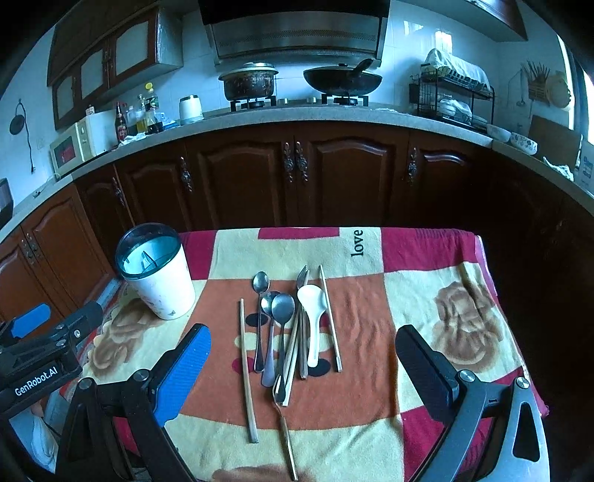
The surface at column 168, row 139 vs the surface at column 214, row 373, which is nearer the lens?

Pretty sure it's the surface at column 214, row 373.

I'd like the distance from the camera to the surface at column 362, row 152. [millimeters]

The camera is 699 millimetres from the surface at column 362, row 152.

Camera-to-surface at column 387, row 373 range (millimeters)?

The depth is 269 millimetres.

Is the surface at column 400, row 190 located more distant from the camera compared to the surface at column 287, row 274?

yep

